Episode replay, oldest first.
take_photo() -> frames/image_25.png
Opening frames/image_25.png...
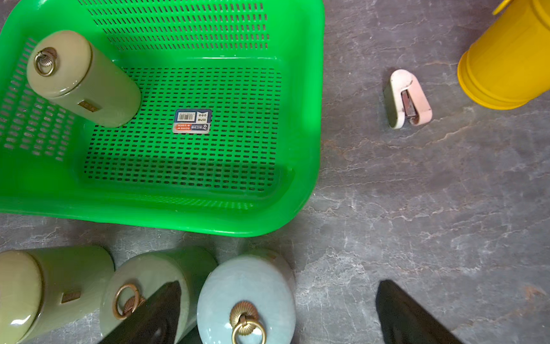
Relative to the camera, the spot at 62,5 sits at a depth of 28 cm.
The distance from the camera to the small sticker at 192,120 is 31 cm.
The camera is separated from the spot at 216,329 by 17 cm.
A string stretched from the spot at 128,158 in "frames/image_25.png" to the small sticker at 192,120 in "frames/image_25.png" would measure 11 cm.
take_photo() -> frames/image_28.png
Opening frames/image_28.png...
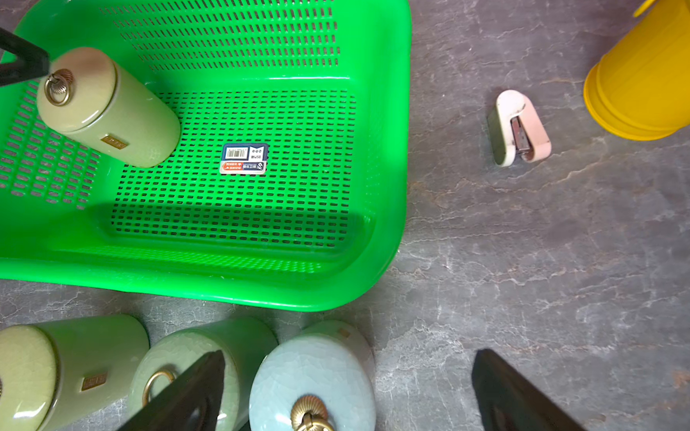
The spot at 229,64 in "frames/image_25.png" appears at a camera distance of 33 cm.
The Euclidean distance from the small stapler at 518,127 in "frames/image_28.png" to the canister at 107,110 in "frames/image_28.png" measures 38 cm.
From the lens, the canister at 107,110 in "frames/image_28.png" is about 24 cm away.
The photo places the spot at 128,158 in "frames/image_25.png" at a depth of 31 cm.
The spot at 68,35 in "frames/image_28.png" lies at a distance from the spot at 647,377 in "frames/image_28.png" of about 62 cm.
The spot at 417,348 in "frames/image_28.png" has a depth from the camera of 24 cm.
